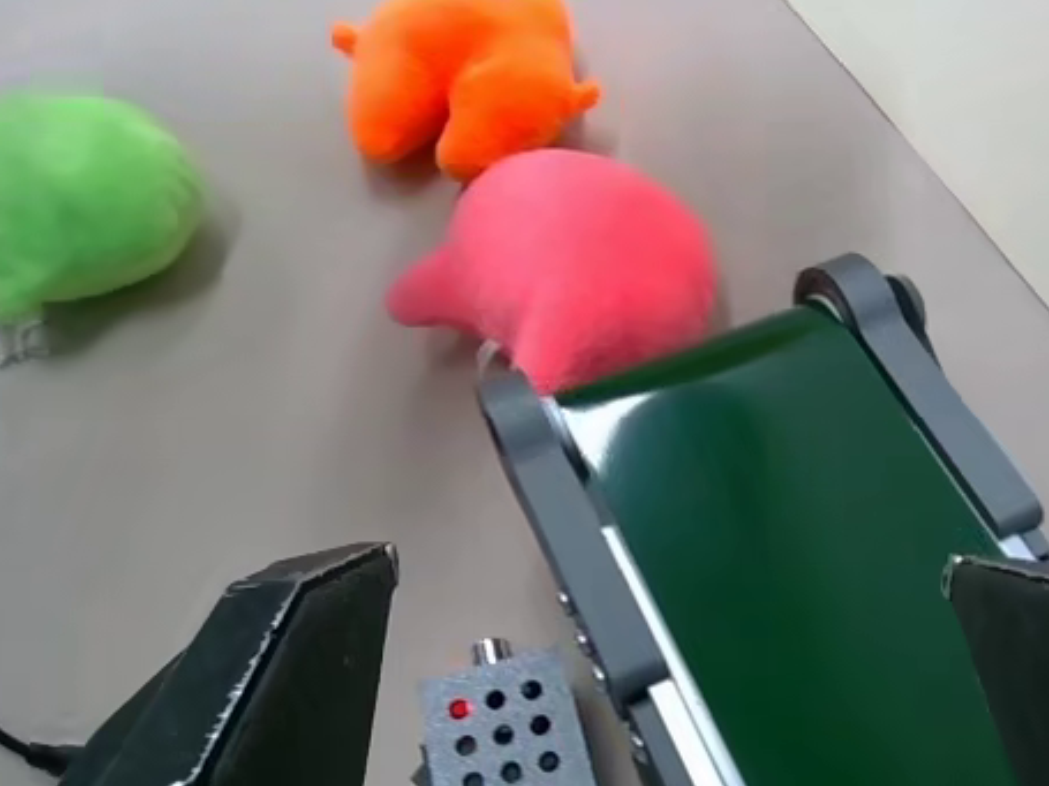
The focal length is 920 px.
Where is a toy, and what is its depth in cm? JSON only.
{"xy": [464, 61], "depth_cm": 34.2}
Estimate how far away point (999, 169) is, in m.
0.362
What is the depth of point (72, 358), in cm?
32.5
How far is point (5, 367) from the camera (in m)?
0.324
